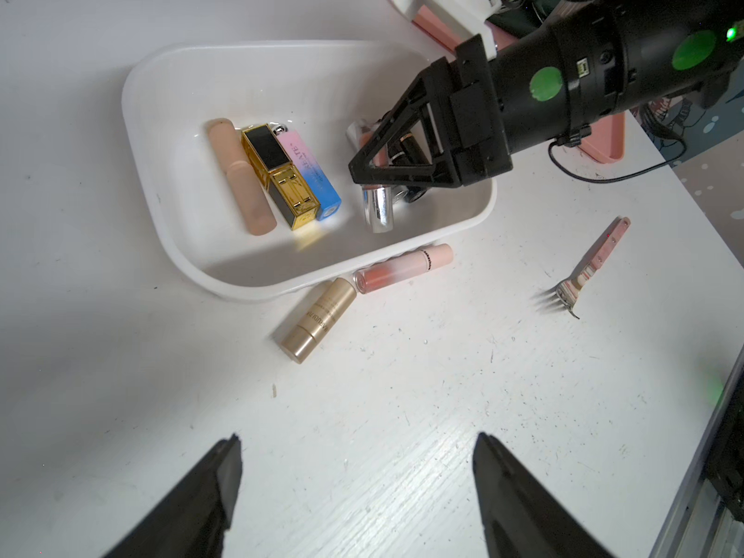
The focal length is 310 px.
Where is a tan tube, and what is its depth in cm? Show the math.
Position in the image: (244, 182)
Edge pixels: (216, 120), (266, 233)
Apparent span = √((266 − 216)² + (233 − 120)²) = 124 px
Actual span ≈ 9.1 cm
Distance from the camera = focal length × actual span / apparent span = 310 × 9.1 / 124 = 22.8 cm
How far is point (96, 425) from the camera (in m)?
0.178
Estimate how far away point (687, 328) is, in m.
0.390
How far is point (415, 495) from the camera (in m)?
0.222
